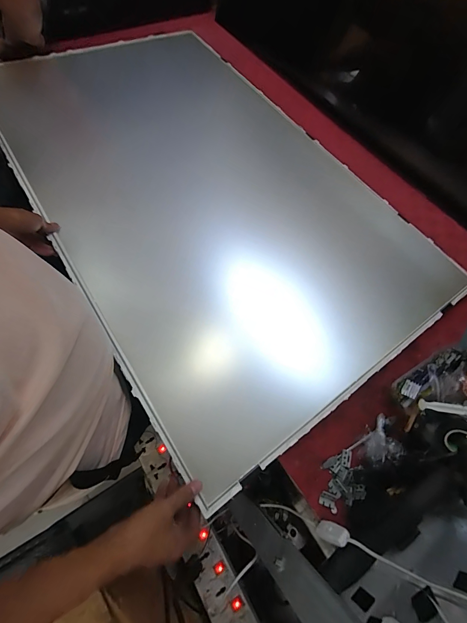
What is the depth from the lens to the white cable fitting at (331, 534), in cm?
40.9
